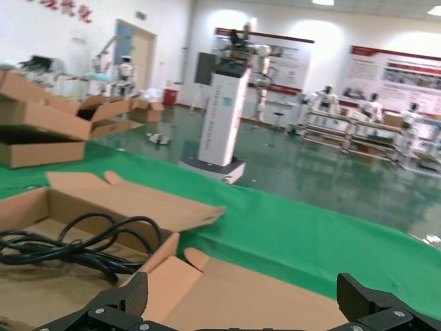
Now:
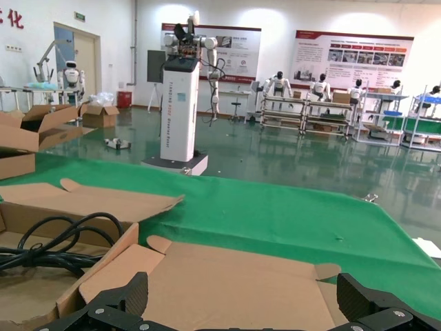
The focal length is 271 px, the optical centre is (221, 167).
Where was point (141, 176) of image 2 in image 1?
[182, 179]
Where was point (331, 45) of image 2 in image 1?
[388, 64]
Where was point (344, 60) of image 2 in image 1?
[401, 81]
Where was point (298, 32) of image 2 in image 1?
[353, 47]
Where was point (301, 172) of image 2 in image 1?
[337, 192]
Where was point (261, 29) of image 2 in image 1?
[314, 42]
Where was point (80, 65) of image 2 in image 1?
[134, 60]
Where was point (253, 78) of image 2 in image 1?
[300, 90]
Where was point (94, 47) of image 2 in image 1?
[150, 44]
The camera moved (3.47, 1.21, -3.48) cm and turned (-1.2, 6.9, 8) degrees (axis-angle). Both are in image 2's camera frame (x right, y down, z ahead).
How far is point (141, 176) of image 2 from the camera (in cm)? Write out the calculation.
In image 1: (182, 179)
Lens distortion: small
Without the rotation = (182, 179) rotated by (1.2, -6.9, -8) degrees = (150, 181)
Parallax in x = 150 − 141 = 9 px, too small to triangulate
Estimated depth ≈ 74.9 cm
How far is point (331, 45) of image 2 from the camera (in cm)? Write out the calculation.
In image 1: (388, 64)
Lens distortion: small
Without the rotation = (388, 64) rotated by (1.2, -6.9, -8) degrees = (332, 45)
Parallax in x = 332 − 331 = 1 px, too small to triangulate
Estimated depth ≈ 624.9 cm
